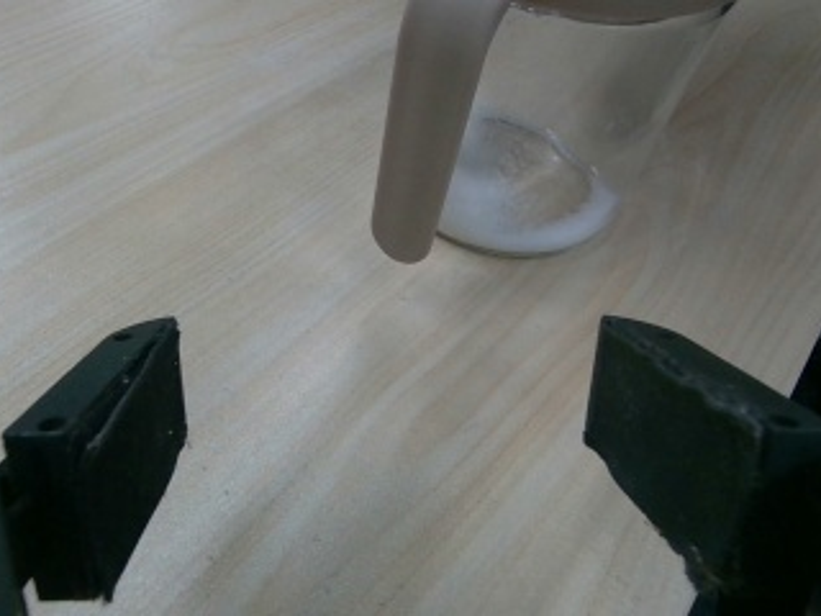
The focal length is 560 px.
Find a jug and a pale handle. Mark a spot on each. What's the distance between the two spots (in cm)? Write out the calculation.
Jug: pixel (542, 106), depth ≈ 14.4 cm
Pale handle: pixel (447, 29), depth ≈ 10.2 cm
Difference across the image ≈ 3.2 cm
Depth difference = 14.4 - 10.2 = 4.2 cm
Distance = √(difference across the image² + depth difference²) = √(3.2² + 4.2²) = 5.3 cm
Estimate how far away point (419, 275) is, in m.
0.175
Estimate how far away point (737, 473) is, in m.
0.064
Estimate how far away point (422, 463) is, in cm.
13.9
